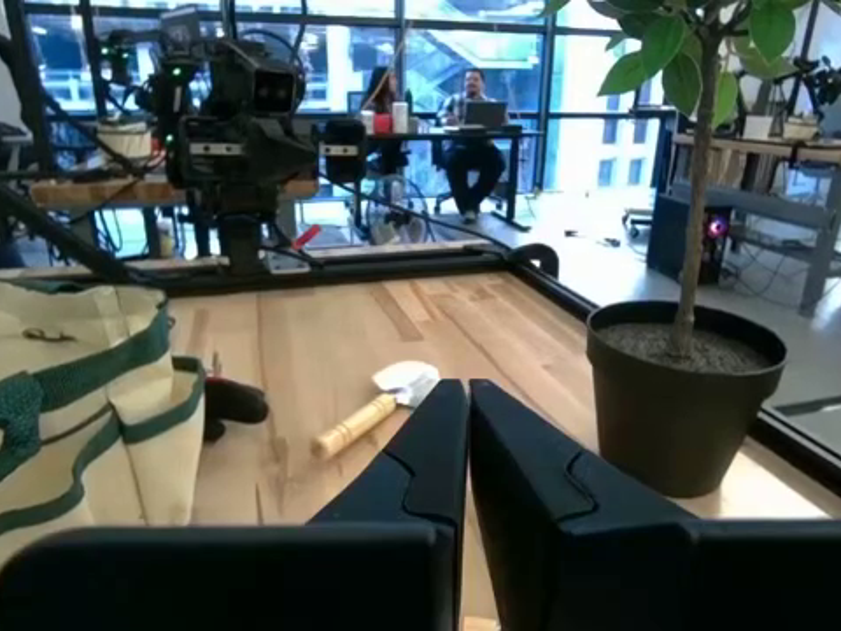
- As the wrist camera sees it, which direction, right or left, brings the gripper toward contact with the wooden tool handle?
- left
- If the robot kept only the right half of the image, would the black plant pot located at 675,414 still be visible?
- yes
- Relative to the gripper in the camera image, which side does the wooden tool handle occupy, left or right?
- left
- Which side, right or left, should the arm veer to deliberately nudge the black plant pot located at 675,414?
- right
